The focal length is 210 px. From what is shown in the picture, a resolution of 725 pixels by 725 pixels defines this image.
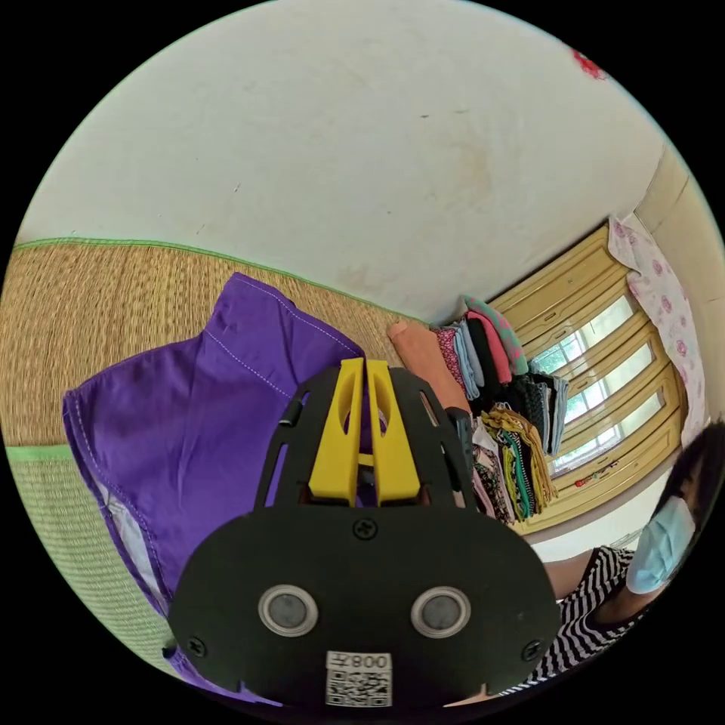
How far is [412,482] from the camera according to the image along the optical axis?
0.210ft

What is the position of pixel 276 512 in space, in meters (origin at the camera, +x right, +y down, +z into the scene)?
(-0.025, 0.041, 0.050)

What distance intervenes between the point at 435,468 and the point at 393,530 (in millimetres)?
28

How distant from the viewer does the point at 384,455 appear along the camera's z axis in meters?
0.073

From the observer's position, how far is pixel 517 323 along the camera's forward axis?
1219mm

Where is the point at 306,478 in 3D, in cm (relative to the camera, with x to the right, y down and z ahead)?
(-2.0, 3.7, 6.5)

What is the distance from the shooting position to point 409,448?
7.5 cm

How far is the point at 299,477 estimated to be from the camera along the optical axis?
0.065m

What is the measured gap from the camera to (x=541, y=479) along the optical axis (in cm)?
59.1

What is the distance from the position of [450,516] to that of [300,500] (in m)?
0.046

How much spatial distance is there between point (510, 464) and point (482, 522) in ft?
2.821

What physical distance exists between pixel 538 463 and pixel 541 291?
1125 mm

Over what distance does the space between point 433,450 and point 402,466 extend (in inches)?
0.53

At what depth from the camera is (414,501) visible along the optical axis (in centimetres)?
6.1

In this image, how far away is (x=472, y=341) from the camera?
1.058m

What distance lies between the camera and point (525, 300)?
117.0cm

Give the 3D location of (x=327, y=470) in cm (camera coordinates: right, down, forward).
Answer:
(-1.3, 3.5, 6.8)

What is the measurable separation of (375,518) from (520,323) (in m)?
1.602
